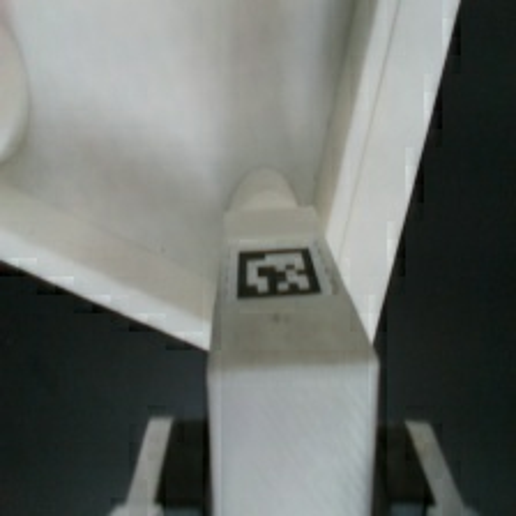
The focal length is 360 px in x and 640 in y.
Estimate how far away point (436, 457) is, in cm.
7.6
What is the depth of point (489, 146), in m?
0.169
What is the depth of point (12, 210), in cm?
13.9
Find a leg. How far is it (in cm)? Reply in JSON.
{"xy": [282, 346], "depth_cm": 7.3}
